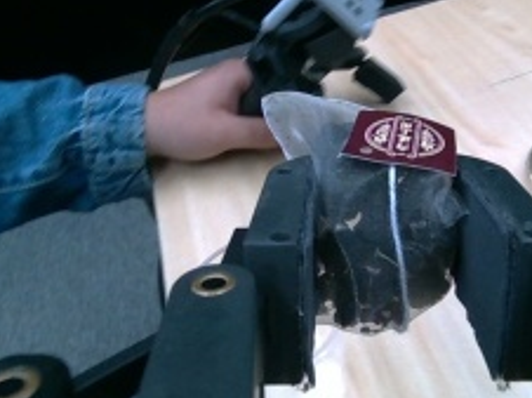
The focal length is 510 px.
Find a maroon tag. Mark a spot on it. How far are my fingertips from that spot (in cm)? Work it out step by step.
Where the fingertips would meet: at (381, 189), depth ≈ 11.2 cm
Maroon tag: at (401, 140), depth ≈ 9.8 cm
Ahead = object depth − fingertip depth = 9.8 − 11.2 = -1.4 cm
Right of the fingertips ≈ 0.3 cm
Down from the fingertips ≈ -1.0 cm
Total distance = √(ahead² + right² + down²) = √((-1.4)² + 0.3² + (-1.0)²) = 1.7 cm
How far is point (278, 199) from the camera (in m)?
0.087
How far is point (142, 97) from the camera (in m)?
0.380
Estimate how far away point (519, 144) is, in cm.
38.5
